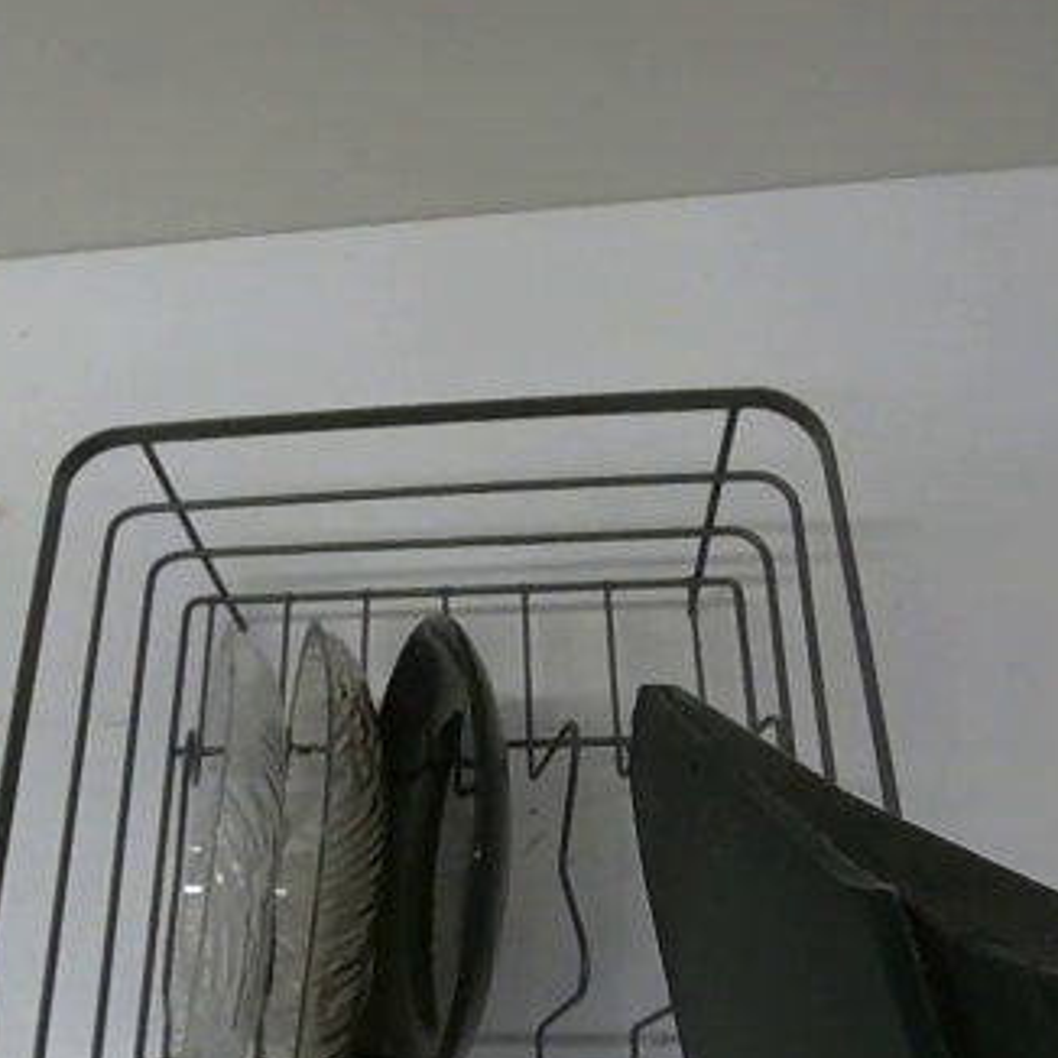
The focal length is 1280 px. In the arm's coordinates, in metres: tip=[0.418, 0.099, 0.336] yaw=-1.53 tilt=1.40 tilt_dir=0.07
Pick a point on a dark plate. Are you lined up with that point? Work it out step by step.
Dark plate: at (436, 962)
Going straight down, the gripper lands at: (472, 1020)
Gap right in the picture ≈ -0.009 m
Gap up in the picture ≈ 0.016 m
Picture right, in the arm's axes = (cos(yaw), sin(yaw)) = (cos(-1.53), sin(-1.53)) = (0.041, -0.999)
Picture up, in the arm's axes = (-sin(yaw), cos(yaw)) = (0.999, 0.041)
Move = gap right · picture right + gap up · picture up = -0.009 · (0.041, -0.999) + 0.016 · (0.999, 0.041) = (0.016, 0.010) m
Target = tip + move = (0.418, 0.099) + (0.016, 0.010) = (0.434, 0.109) m
Distance to move = √(0.016² + 0.010²) = 0.019 m
Lined up (within 0.02 m)? 0.019 < 0.02, so yes
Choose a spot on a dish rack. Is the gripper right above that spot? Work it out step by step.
Dish rack: at (618, 543)
Going straight down, the gripper lands at: (472, 1020)
Gap right in the picture ≈ 0.055 m
Gap up in the picture ≈ 0.196 m
Picture right, in the arm's axes = (cos(yaw), sin(yaw)) = (cos(-1.53), sin(-1.53)) = (0.041, -0.999)
Picture up, in the arm's axes = (-sin(yaw), cos(yaw)) = (0.999, 0.041)
Move = gap right · picture right + gap up · picture up = 0.055 · (0.041, -0.999) + 0.196 · (0.999, 0.041) = (0.198, -0.047) m
Target = tip + move = (0.418, 0.099) + (0.198, -0.047) = (0.616, 0.052) m
Distance to move = √(0.198² + (-0.047)²) = 0.204 m
Lined up (within 0.02 m)? 0.204 ≥ 0.02, so no
